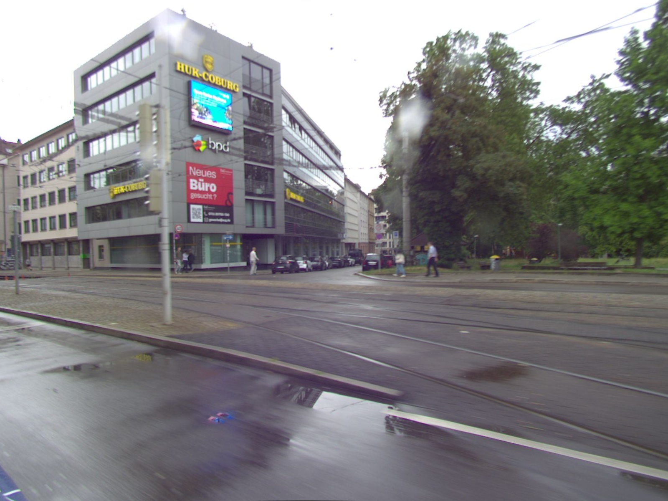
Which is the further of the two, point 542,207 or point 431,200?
point 542,207

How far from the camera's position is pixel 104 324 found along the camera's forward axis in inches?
366

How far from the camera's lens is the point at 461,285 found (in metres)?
20.3

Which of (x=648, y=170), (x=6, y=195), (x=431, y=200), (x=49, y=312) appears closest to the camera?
(x=49, y=312)

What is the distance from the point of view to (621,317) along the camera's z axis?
1025cm

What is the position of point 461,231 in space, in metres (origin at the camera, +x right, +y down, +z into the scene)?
(8.54, -1.21, 28.66)

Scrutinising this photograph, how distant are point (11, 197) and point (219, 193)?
44.6 m

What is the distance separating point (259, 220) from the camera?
123 ft

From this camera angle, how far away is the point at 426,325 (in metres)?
9.02

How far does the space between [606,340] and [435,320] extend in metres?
3.18

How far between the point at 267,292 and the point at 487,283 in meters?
10.2

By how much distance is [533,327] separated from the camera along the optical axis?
28.1 ft

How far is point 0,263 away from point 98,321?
6236 cm

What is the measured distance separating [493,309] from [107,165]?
34.7 m

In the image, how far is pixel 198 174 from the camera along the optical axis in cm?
3173

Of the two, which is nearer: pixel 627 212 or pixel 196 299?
pixel 196 299

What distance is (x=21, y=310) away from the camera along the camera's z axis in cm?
1234

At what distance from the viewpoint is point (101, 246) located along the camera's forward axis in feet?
138

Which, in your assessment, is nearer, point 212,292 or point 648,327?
point 648,327

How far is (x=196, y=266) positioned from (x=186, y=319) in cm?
2345

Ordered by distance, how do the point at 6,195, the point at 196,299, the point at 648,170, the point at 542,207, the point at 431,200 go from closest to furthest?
the point at 196,299
the point at 648,170
the point at 431,200
the point at 542,207
the point at 6,195

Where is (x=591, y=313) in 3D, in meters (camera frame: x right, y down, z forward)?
(6.47, 1.54, 10.94)

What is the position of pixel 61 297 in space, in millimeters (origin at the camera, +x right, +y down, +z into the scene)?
(-11918, 1984, 17517)
